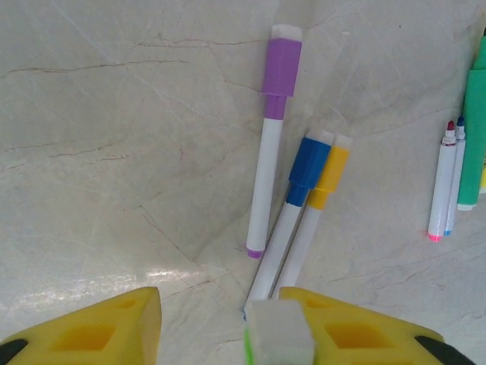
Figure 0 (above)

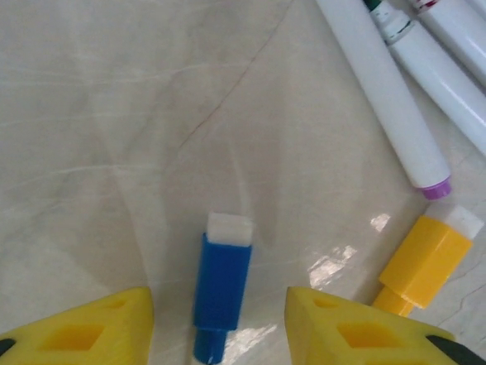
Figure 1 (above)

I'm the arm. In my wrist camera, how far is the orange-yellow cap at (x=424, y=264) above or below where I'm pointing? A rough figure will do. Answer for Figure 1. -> up by 1 centimetre
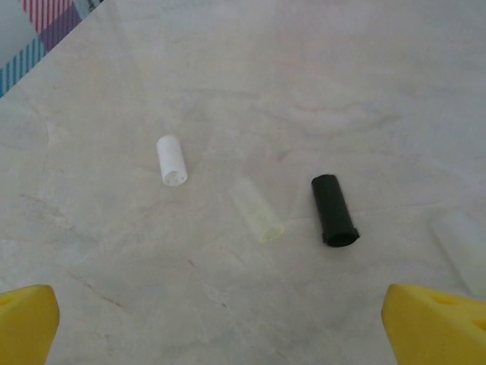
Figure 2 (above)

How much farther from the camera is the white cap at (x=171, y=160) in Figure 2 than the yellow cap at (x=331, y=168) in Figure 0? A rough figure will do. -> 3 centimetres
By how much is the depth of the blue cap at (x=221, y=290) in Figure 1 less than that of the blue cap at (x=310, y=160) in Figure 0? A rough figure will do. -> 8 centimetres
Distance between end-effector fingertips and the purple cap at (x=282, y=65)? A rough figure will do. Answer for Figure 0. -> 10 centimetres
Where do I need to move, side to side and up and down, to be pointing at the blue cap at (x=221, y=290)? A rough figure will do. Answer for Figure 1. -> right by 0 centimetres, then up by 1 centimetre
